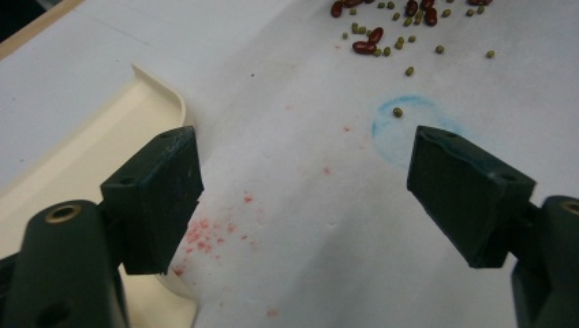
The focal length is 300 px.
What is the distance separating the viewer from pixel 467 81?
17.1cm

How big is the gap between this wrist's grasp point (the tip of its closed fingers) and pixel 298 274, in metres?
0.063

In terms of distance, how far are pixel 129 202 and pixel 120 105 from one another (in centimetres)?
18.2

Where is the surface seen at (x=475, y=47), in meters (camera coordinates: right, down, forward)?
(0.115, -0.073, 0.182)

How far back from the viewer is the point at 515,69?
0.552ft

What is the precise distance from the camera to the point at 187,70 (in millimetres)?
232

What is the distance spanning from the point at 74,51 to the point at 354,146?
0.953ft

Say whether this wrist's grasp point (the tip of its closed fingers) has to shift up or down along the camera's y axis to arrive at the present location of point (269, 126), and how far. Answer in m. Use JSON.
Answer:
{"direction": "up", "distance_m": 0.019}

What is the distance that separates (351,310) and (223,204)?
0.084 meters

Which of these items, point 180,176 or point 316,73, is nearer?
point 180,176

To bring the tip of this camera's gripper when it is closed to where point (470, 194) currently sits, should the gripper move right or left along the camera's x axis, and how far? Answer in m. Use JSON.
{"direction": "right", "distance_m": 0.044}

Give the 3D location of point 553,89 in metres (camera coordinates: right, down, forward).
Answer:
(0.141, -0.040, 0.157)

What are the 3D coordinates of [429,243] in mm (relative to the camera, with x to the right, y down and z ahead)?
(63, 36, 132)

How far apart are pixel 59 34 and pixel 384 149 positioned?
1.156 feet

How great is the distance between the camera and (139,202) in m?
0.071

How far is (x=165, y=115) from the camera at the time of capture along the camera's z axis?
20.6 centimetres

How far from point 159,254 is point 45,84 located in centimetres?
28.2

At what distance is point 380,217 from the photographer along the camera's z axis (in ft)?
0.468

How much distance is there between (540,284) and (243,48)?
0.222 metres

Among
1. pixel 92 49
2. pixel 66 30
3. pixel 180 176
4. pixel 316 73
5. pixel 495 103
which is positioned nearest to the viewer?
pixel 180 176

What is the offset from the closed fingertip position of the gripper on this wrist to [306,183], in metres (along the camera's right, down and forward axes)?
(0.004, 0.015, 0.053)

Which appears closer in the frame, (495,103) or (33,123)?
(495,103)

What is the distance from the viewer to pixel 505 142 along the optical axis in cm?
14.8

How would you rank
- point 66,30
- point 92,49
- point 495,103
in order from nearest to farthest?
1. point 495,103
2. point 92,49
3. point 66,30

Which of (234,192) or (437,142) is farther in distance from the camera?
(234,192)

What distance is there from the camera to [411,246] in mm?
133

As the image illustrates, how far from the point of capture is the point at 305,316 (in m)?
0.128
